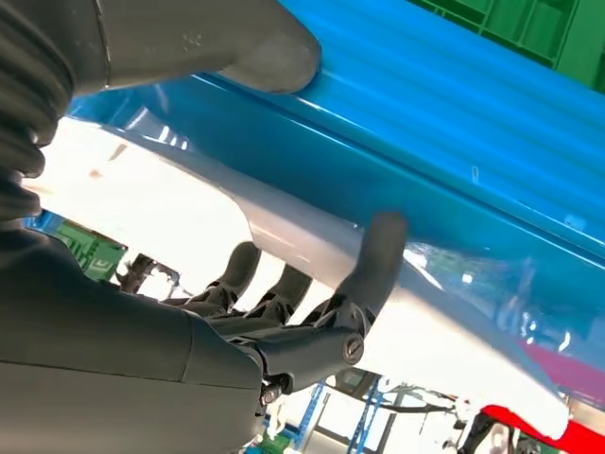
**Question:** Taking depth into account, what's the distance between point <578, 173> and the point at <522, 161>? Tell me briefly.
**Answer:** roughly 1.9 centimeters

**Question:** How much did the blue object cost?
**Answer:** Can't tell from the photo.

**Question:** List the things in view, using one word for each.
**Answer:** Fingers, packaging, crates, frames

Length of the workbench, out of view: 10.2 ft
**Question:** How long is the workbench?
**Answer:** 10.2 ft

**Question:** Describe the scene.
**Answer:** A black robotic hand is around a glossy package with blue and white areas. Green plastic crates show at the top right and on the left, and a bright, cluttered workspace with blue frames is in the background.

